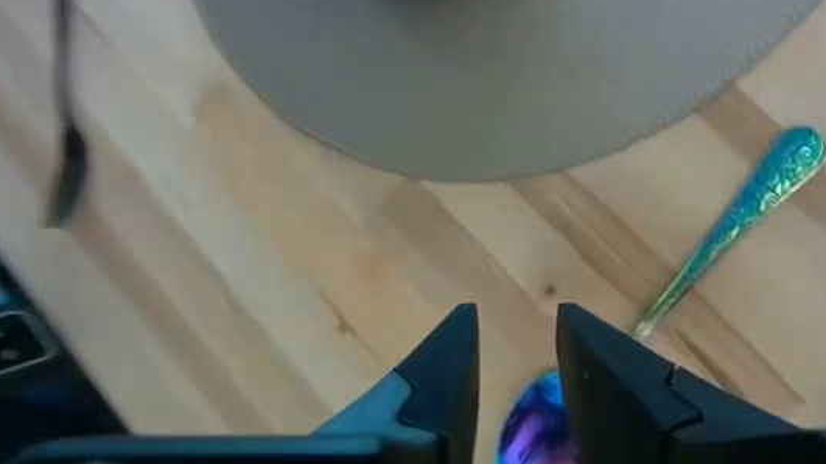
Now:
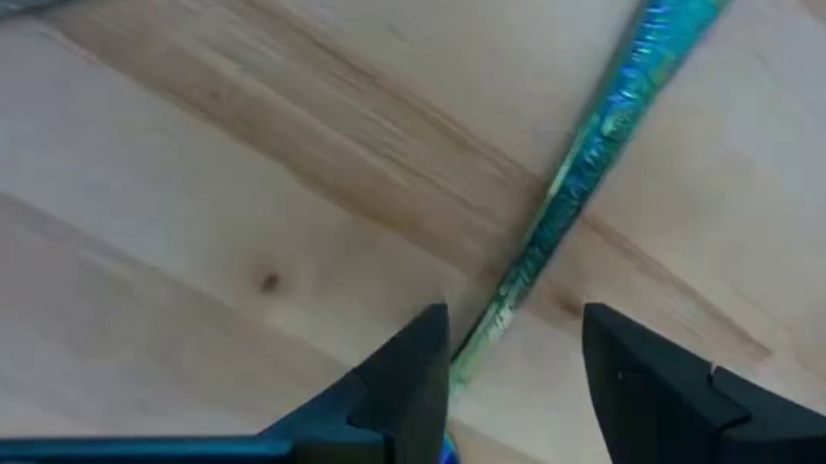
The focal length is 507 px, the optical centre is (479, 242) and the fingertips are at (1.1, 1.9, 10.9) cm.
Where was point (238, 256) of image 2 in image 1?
[539, 275]
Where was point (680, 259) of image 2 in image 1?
[746, 328]
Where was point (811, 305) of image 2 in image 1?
out of view
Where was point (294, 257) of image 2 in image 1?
[562, 282]
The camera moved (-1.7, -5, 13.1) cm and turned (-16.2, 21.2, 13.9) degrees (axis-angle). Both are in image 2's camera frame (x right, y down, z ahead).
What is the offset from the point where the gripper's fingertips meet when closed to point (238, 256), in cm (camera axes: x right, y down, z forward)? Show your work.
Match in image 1: (539, 275)
Lens distortion: small
With the camera's turn undone = (539, 275) rotated by (16.2, -21.2, -13.9) degrees = (336, 136)
Shift in y = 136 - 256 = -120 px
Pixels from centre = 136 - 242 = -106 px
Depth = (focal length * move down - pixels from centre * move ahead) / shift = (507 * (-5) - (-106) * 13.1) / (-120) = (-2535 - (-1388.6)) / (-120) = -1146.4 / (-120) = 9.6 cm
Right of the camera = (x - centre x) * depth / focal length = (238 - 479) * 9.6 / 507 = -4.6 cm
Down from the camera = (y - centre y) * depth / focal length = (256 - 242) * 9.6 / 507 = 0.3 cm
From the fingertips = (right, down, depth) - fingertips = (-4.6, 0.3, 9.6) - (1.1, 1.9, 10.9) = (-5.7, -1.6, -1.3) cm
Between the fingers? no
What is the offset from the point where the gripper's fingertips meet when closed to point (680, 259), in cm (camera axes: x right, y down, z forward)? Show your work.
Match in image 1: (746, 328)
Lens distortion: small
With the camera's turn undone = (746, 328) rotated by (16.2, -21.2, -13.9) degrees = (534, 143)
Shift in x = 534 - 680 = -146 px
Pixels from centre = 534 - 479 = 55 px
Depth = (focal length * move right - pixels from centre * move ahead) / shift = (507 * (-1.7) - 55 * 13.1) / (-146) = (-861.9 - 720.5) / (-146) = -1582.4 / (-146) = 10.8 cm
Right of the camera = (x - centre x) * depth / focal length = (680 - 479) * 10.8 / 507 = 4.3 cm
Down from the camera = (y - centre y) * depth / focal length = (259 - 242) * 10.8 / 507 = 0.4 cm
From the fingertips = (right, down, depth) - fingertips = (4.3, 0.4, 10.8) - (1.1, 1.9, 10.9) = (3.2, -1.5, -0.1) cm
Between the fingers? maybe
